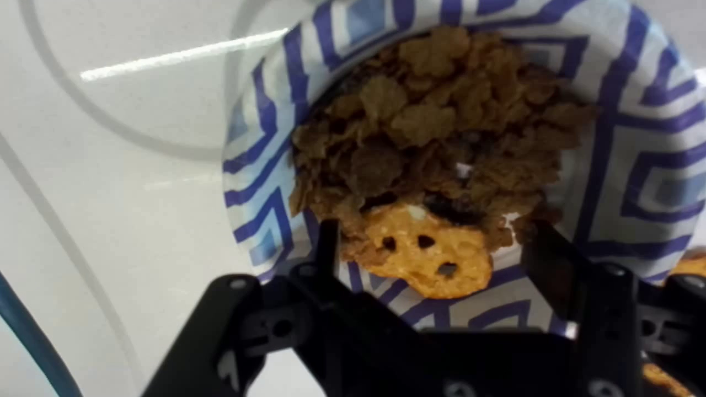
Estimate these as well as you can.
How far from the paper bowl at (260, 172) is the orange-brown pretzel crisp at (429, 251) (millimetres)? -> Approx. 70 mm.
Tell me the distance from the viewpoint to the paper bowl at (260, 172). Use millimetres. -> Approx. 131 mm.
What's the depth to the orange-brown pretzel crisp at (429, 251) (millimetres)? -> Approx. 155 mm.
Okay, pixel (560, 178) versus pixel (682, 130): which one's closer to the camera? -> Pixel (682, 130).
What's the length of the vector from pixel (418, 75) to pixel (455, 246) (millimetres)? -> Approx. 64 mm.
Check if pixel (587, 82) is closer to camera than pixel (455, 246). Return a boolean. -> True
